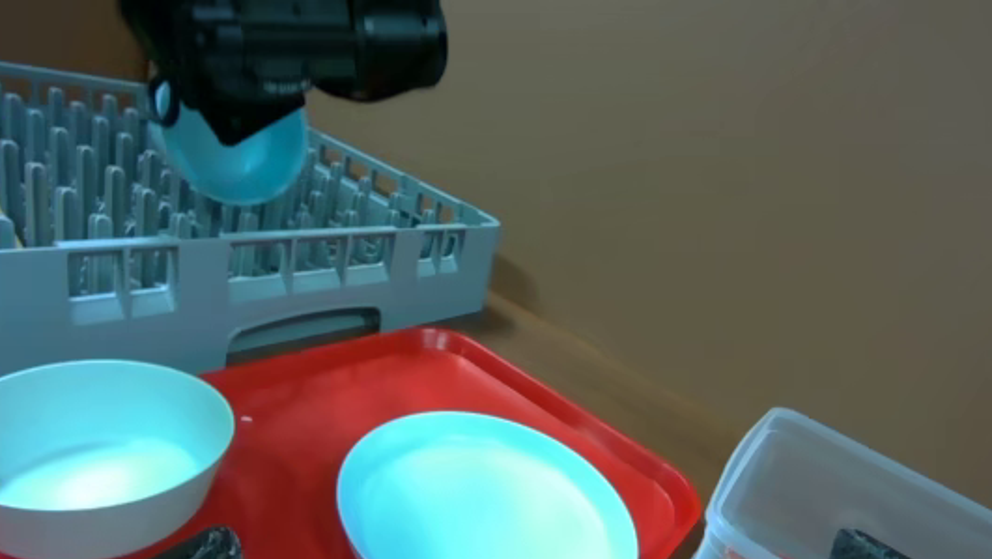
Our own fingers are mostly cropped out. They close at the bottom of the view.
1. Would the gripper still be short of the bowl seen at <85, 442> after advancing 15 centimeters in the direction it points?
yep
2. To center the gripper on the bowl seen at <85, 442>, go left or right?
left
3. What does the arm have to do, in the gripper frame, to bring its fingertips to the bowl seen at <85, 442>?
left by 25.0 centimeters / down by 12.1 centimeters / forward by 20.4 centimeters
